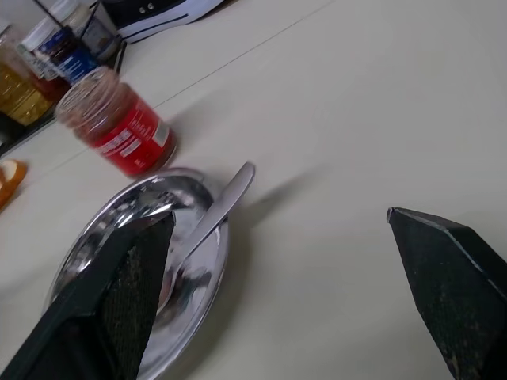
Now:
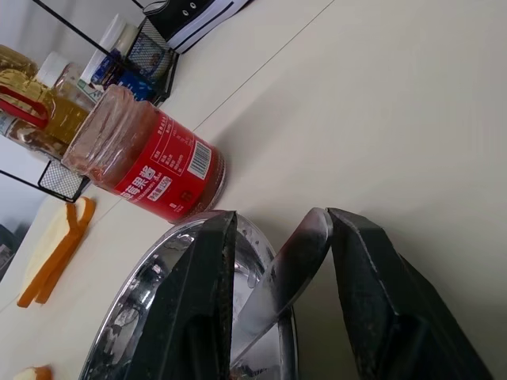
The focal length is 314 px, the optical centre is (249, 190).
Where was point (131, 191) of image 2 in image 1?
[108, 147]
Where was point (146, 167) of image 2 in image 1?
[124, 130]
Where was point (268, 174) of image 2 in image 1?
[210, 148]
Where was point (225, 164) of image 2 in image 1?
[177, 140]
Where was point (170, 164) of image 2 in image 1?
[141, 131]
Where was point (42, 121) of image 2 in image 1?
out of view
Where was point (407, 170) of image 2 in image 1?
[291, 150]
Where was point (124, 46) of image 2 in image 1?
[75, 23]
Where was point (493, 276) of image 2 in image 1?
[317, 194]
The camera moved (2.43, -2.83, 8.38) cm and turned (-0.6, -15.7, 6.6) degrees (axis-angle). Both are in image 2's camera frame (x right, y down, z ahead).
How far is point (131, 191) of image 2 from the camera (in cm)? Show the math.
In image 1: (108, 147)
Lens distortion: small
Without the rotation = (108, 147) rotated by (0.6, 15.7, -6.6) degrees = (198, 158)
Parallax in x = 198 - 131 = 67 px
Pixels from centre = 198 - 249 = -51 px
Depth = (focal length · move right - pixels from centre · move ahead) / parallax = (314 · 2.43 - (-51) · 8.38) / 67 = (763.02 - (-427.38)) / 67 = 1190.4 / 67 = 17.8 cm
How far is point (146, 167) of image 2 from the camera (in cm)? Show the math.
In image 1: (124, 130)
Lens distortion: small
Without the rotation = (124, 130) rotated by (0.6, 15.7, -6.6) degrees = (210, 140)
Parallax in x = 210 - 146 = 64 px
Pixels from centre = 210 - 249 = -39 px
Depth = (focal length · move right - pixels from centre · move ahead) / parallax = (314 · 2.43 - (-39) · 8.38) / 64 = (763.02 - (-326.82)) / 64 = 1089.84 / 64 = 17.0 cm
